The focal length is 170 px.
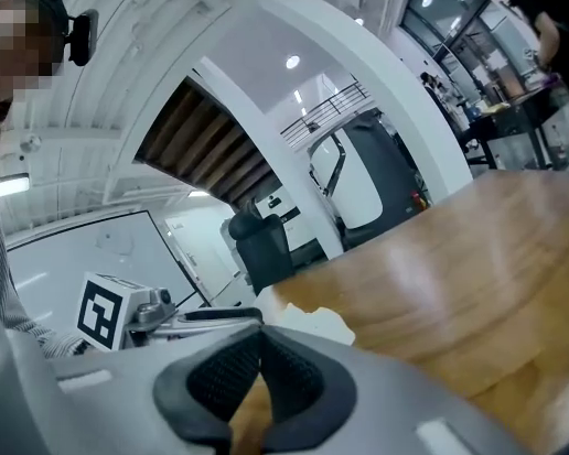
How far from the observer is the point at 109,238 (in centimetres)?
86.9

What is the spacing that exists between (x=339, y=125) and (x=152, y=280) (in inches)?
78.22

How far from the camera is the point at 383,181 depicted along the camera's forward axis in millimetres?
1264

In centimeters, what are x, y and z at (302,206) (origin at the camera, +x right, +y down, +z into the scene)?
(14.2, -16.3, 129.8)

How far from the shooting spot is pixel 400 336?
0.622 ft

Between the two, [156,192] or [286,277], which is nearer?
[286,277]

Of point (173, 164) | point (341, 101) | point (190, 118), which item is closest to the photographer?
point (190, 118)

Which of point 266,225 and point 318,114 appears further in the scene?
point 318,114

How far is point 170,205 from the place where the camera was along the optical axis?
3.617m

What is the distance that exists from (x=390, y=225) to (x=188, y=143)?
2.756 m

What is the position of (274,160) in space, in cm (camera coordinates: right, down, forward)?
(-7.5, -53.3, 128.3)

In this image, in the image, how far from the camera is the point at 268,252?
0.942 m

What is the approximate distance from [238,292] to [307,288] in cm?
368.7

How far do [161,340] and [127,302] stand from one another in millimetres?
49

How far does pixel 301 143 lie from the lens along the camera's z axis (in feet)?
20.437

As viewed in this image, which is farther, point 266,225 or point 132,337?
point 266,225

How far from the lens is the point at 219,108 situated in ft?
5.999

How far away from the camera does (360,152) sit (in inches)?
50.12

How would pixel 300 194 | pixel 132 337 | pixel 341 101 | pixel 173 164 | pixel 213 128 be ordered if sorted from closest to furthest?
pixel 132 337 < pixel 300 194 < pixel 213 128 < pixel 173 164 < pixel 341 101

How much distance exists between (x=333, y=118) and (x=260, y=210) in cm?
575.7

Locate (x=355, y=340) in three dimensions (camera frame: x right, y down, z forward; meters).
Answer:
(0.121, 0.181, 0.230)

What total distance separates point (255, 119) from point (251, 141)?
3.395ft

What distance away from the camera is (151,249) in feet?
3.758
